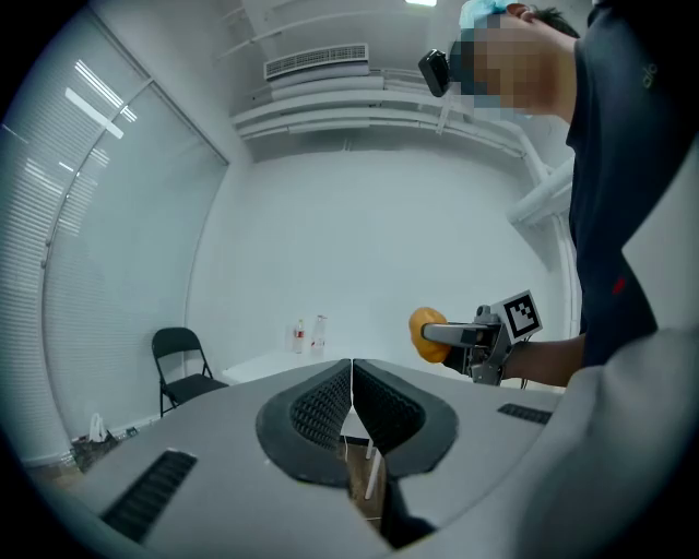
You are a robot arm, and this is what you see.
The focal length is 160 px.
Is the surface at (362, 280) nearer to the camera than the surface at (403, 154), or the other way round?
the surface at (362, 280)
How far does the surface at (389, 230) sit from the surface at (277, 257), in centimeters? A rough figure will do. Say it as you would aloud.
ninety-six centimetres
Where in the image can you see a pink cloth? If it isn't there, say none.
none
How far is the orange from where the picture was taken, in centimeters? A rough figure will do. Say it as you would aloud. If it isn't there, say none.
twenty-six centimetres
